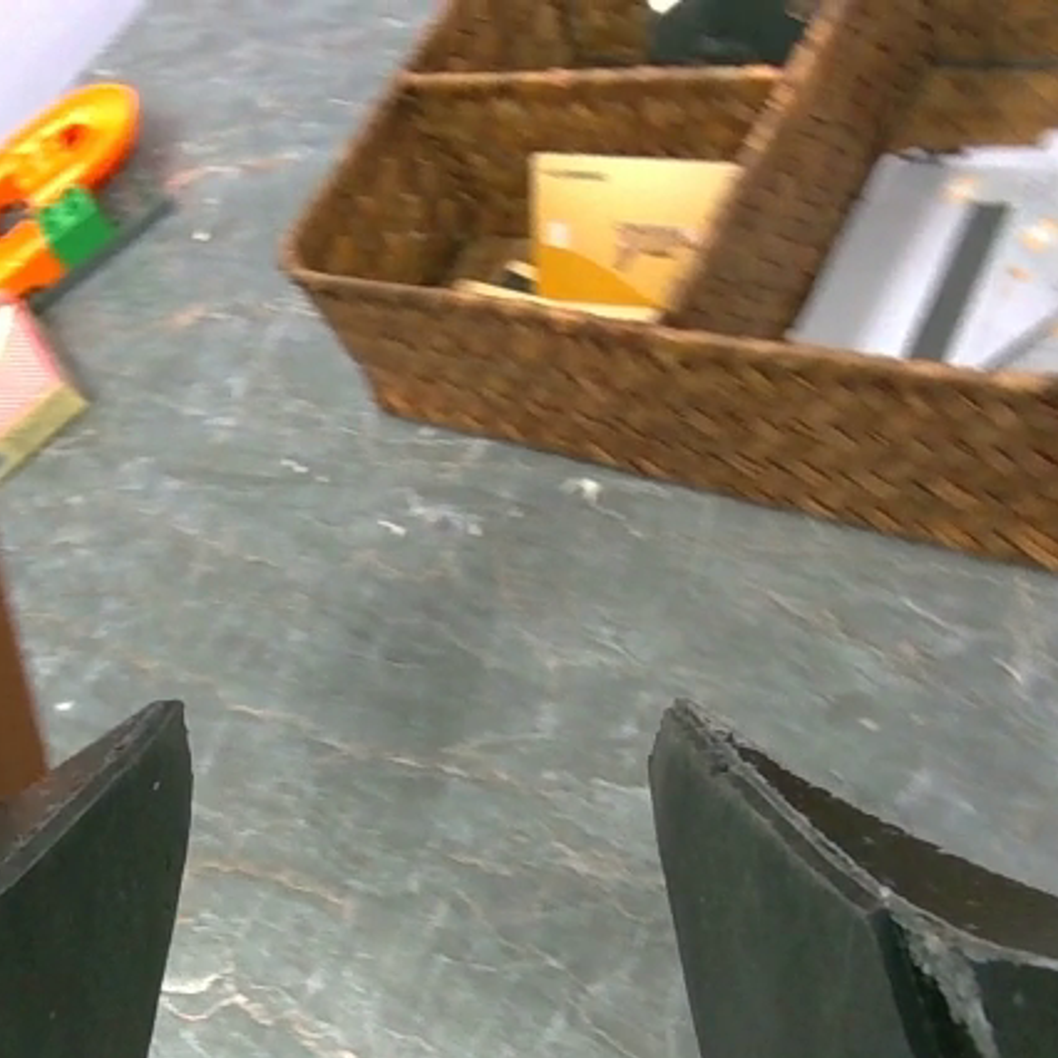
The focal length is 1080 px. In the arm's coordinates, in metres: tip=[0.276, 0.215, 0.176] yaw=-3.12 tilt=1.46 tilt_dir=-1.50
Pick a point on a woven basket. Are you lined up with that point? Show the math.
Woven basket: pixel (974, 460)
Where the gripper would land, going straight down: (685, 977)
Error right in the picture ≈ 0.095 m
Error up in the picture ≈ 0.102 m
Picture right, in the arm's axes = (cos(yaw), sin(yaw)) = (cos(-3.12), sin(-3.12)) = (-1.000, -0.022)
Picture up, in the arm's axes = (-sin(yaw), cos(yaw)) = (0.022, -1.000)
Move = error right · picture right + error up · picture up = 0.095 · (-1.000, -0.022) + 0.102 · (0.022, -1.000) = (-0.093, -0.104) m
Target = tip + move = (0.276, 0.215) + (-0.093, -0.104) = (0.183, 0.111) m
Length of the move = √((-0.093)² + (-0.104)²) = 0.140 m
Lined up (within 0.02 m)? 0.140 ≥ 0.02, so no
